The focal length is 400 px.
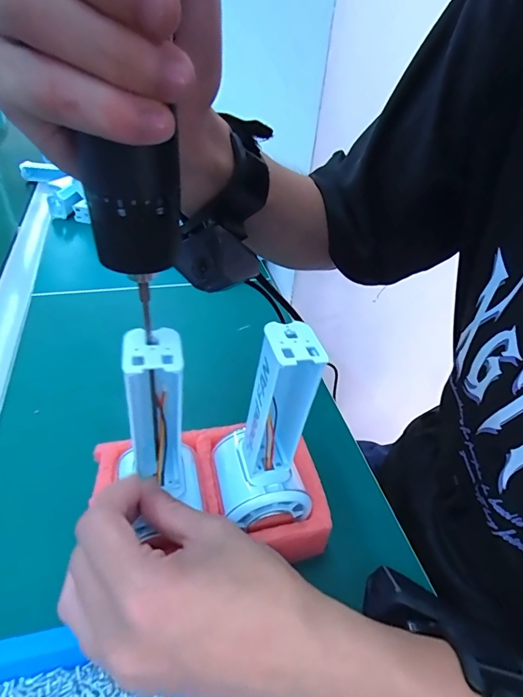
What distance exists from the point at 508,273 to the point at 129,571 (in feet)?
0.844

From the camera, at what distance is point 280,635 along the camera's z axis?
0.522 ft

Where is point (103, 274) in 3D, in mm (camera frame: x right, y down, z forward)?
(-254, -119, 647)

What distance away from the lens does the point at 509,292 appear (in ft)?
0.805

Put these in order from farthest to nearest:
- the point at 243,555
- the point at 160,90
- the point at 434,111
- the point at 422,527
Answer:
the point at 422,527, the point at 434,111, the point at 243,555, the point at 160,90

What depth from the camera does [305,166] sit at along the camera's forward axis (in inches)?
15.97

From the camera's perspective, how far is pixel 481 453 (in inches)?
10.67

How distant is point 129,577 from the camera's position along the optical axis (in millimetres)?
148

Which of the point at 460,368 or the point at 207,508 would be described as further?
the point at 460,368

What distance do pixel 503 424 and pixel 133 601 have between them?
224 millimetres

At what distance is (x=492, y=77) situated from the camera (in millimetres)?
211

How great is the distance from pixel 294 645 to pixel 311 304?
1.386 ft

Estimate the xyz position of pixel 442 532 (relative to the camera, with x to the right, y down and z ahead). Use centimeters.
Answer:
(15.4, 15.7, 34.3)

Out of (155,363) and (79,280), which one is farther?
(79,280)

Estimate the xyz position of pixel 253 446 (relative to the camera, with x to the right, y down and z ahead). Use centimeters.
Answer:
(-0.5, 5.7, 23.4)

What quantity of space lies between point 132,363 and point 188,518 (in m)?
0.081

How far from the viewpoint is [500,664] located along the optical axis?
6.78 inches

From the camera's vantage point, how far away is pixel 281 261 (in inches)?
13.83

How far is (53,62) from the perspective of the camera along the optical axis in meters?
0.103

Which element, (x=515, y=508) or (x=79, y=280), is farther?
(x=79, y=280)

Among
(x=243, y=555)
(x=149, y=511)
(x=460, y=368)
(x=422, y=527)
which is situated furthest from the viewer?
(x=422, y=527)

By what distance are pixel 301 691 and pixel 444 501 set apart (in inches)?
9.37
